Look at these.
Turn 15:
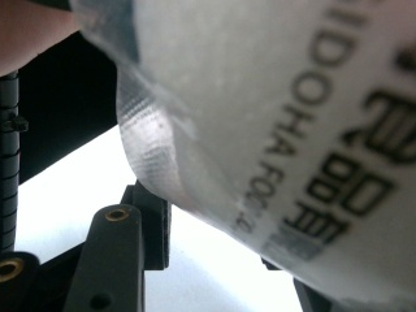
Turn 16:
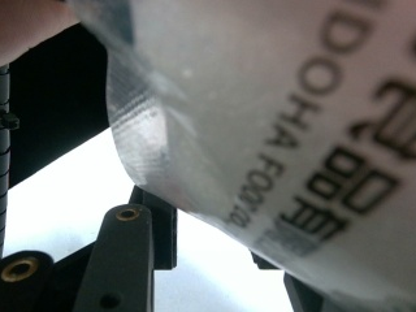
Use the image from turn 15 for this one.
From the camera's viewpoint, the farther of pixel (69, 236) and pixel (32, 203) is pixel (32, 203).
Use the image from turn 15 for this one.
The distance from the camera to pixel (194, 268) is 22 centimeters.
